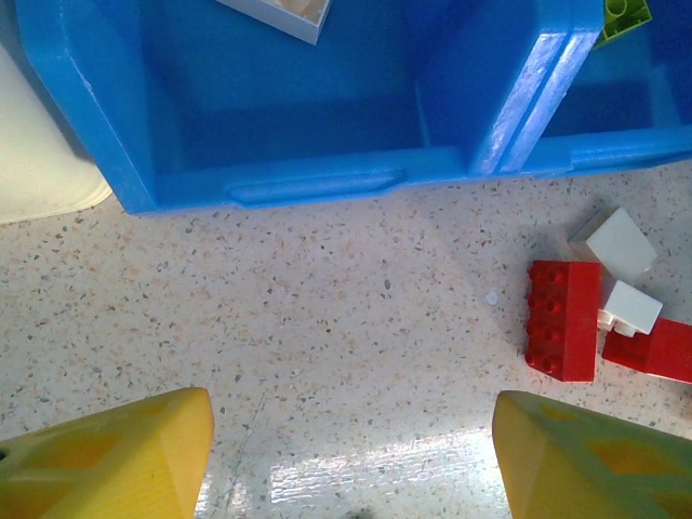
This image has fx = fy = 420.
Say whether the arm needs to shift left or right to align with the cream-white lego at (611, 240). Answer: Right, that's it.
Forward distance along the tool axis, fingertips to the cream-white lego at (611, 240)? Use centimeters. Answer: Roughly 15.3 centimeters ahead of the tips.
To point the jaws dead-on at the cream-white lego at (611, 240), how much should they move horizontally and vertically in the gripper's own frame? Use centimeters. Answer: Move the gripper 14.8 centimeters right and 2.7 centimeters down.
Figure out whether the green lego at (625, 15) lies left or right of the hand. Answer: Going by the photo, right.
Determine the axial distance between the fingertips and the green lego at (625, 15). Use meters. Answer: Looks like 0.203 meters.
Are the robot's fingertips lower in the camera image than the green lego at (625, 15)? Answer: Yes.
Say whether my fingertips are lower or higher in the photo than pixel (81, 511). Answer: The fingertips are higher in the photo.
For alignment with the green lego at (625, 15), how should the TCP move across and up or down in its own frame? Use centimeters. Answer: The sideways and vertical offset from the gripper's axis to the green lego at (625, 15) is 15.0 centimeters right and 8.8 centimeters up.
